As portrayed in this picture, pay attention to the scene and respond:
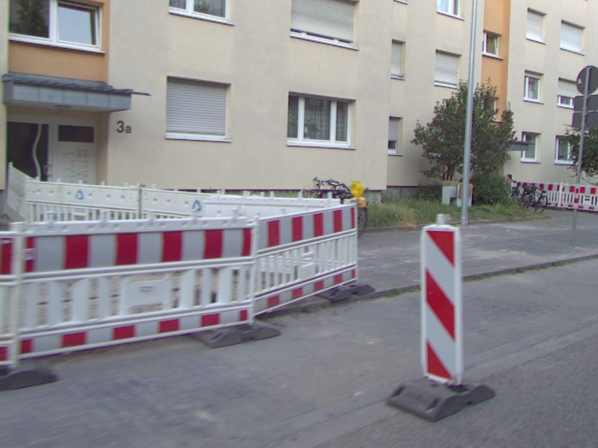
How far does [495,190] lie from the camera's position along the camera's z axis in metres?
19.6

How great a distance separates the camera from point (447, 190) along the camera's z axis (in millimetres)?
19489

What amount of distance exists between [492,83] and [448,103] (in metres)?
2.44

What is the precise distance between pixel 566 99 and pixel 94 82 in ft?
82.4

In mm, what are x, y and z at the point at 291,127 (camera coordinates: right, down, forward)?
(-228, -2566, 15085)

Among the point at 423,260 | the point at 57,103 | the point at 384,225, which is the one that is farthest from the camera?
the point at 384,225

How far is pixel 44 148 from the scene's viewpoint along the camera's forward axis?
448 inches

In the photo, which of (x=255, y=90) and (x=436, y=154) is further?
(x=436, y=154)

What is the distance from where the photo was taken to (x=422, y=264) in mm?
9004

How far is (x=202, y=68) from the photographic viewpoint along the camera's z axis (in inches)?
500

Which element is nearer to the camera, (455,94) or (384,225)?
(384,225)

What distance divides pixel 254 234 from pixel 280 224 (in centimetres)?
53

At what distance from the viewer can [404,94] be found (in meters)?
20.8

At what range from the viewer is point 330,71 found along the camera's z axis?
1521 cm

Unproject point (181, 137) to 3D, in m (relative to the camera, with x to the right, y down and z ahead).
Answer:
(-2.72, -1.94, 12.55)

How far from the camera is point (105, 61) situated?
11436 millimetres

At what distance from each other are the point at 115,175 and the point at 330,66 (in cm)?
678

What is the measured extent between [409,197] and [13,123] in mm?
12340

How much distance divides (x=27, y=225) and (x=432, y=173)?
1527 centimetres

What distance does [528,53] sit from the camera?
84.3 ft

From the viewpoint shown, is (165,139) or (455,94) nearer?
(165,139)

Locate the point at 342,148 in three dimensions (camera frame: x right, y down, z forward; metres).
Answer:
(1.21, -2.07, 15.72)

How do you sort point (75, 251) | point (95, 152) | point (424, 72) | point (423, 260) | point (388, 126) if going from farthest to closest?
point (424, 72) → point (388, 126) → point (95, 152) → point (423, 260) → point (75, 251)
